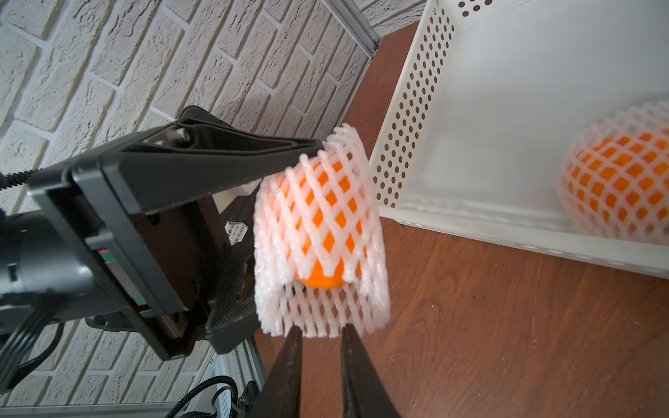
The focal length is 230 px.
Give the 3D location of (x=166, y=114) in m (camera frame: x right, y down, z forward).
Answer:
(-0.294, -0.159, 0.441)

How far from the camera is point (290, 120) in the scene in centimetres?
55.8

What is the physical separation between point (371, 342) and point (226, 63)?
525 mm

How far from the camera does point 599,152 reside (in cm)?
16.2

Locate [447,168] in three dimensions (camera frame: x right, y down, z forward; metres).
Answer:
(0.157, -0.044, 0.294)

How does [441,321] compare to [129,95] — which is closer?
[441,321]

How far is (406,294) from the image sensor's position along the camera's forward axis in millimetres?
281

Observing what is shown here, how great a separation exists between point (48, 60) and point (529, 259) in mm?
668

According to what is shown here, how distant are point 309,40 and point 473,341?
59.5 centimetres

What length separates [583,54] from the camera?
0.753ft

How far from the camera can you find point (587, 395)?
16.0 cm

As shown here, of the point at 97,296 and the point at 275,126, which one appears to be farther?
the point at 275,126

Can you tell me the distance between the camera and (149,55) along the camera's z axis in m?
0.410

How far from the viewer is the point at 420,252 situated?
0.287 meters

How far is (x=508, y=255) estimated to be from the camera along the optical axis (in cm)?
22.0

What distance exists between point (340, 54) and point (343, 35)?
39 mm

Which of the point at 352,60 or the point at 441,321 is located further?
the point at 352,60

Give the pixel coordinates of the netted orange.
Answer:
[321,279]
